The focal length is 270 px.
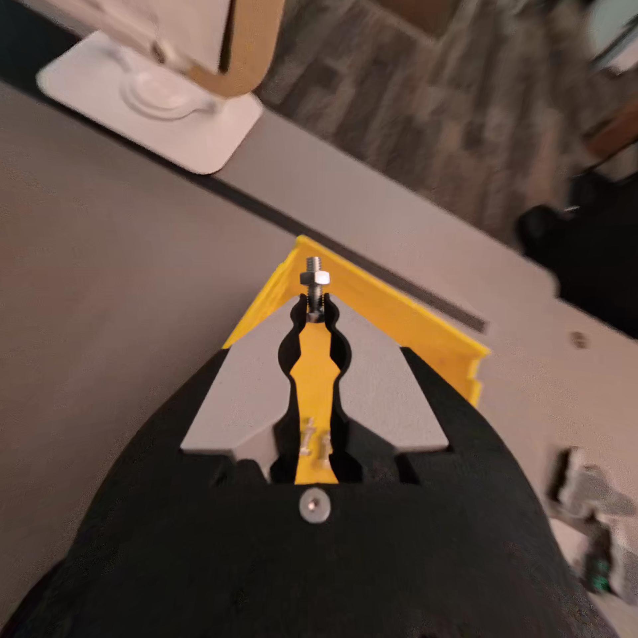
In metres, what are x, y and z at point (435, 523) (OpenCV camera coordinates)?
(0.021, 0.037, 0.048)

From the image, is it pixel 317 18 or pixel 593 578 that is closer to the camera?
pixel 593 578

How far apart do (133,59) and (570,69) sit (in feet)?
12.16

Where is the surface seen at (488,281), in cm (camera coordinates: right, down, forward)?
(27.1, -6.0, 42.9)

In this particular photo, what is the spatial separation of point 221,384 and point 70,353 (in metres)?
0.28

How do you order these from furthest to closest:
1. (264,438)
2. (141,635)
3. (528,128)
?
1. (528,128)
2. (264,438)
3. (141,635)

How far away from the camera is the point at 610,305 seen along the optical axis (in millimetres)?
625

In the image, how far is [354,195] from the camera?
405mm

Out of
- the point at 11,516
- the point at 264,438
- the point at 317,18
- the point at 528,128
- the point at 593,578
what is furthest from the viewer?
the point at 528,128

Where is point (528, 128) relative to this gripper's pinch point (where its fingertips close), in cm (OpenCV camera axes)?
(150.1, -134.9, 176.0)

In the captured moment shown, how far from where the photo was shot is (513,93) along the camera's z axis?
200.0 centimetres

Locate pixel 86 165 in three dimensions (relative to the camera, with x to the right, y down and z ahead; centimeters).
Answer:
(-26.8, -17.7, 30.9)

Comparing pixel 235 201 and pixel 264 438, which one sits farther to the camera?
pixel 235 201

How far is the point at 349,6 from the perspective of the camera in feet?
5.80

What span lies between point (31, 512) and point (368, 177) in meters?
0.54

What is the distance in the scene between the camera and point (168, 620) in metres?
0.04

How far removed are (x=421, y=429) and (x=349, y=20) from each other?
2.56m

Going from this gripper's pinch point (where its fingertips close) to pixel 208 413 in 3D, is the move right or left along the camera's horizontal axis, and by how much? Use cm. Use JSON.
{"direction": "left", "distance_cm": 2.8}

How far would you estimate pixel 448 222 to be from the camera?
1.448 ft

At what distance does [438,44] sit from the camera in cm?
192.6

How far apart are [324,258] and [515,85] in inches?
114.13

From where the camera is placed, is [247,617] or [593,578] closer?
[247,617]

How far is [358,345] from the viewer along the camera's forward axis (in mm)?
96

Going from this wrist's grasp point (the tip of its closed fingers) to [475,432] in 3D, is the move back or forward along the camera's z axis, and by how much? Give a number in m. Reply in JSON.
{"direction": "back", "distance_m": 0.086}

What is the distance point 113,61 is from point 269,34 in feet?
0.99

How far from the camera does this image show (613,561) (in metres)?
0.36

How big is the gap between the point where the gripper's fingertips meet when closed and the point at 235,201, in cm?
26.4
